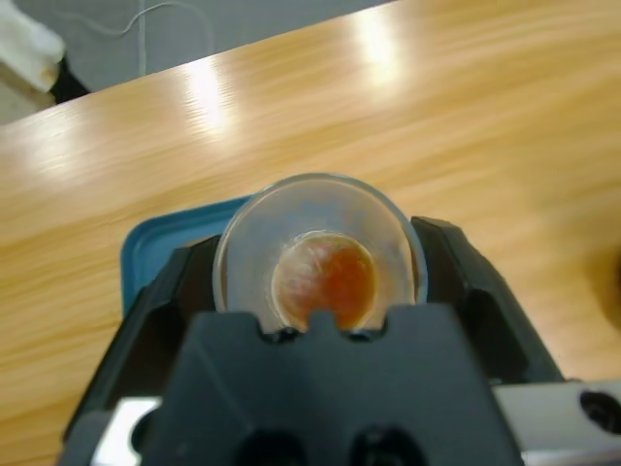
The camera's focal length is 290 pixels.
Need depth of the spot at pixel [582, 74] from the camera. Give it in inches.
roughly 10.9 in

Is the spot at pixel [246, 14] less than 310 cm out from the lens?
yep

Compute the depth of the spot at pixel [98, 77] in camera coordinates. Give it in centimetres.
roughly 129.3 cm

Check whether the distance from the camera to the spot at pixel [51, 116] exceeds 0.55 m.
nope

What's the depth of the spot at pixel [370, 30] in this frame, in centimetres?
roughly 31.1 cm

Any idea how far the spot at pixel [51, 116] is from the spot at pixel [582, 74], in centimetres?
roughly 57.7 cm

